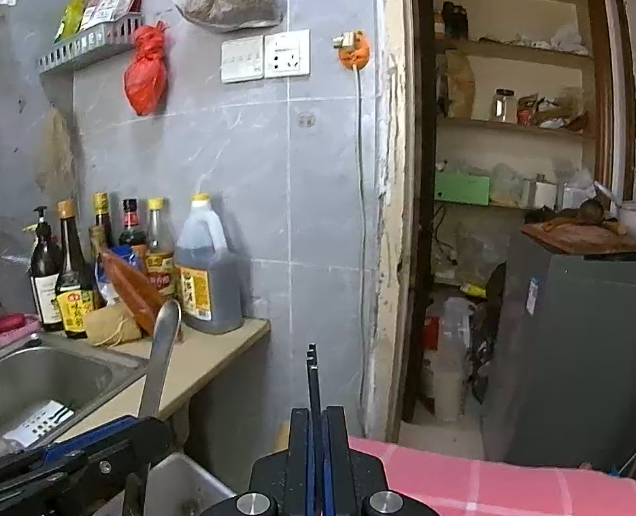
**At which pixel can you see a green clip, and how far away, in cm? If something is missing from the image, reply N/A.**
N/A

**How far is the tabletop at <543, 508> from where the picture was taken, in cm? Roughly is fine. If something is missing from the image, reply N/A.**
31 centimeters.

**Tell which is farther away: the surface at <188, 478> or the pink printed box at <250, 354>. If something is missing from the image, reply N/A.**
N/A

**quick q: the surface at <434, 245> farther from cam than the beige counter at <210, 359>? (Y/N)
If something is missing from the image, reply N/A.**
Y.

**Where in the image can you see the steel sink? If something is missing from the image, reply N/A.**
<13, 393>

